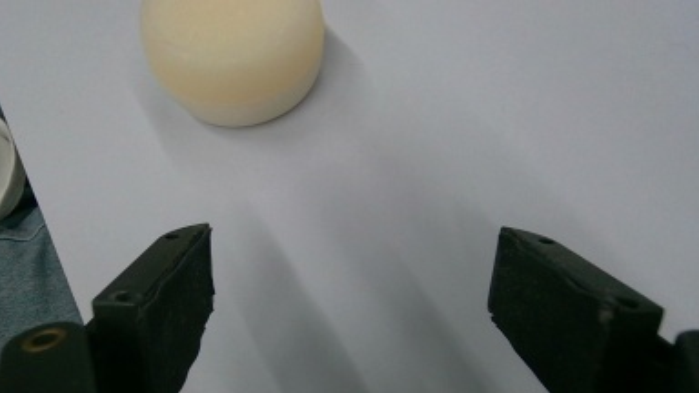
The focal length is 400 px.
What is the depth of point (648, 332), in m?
0.063
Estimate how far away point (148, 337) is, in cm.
6.5
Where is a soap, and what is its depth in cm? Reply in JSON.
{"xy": [233, 50], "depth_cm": 12.8}
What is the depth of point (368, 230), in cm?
13.6
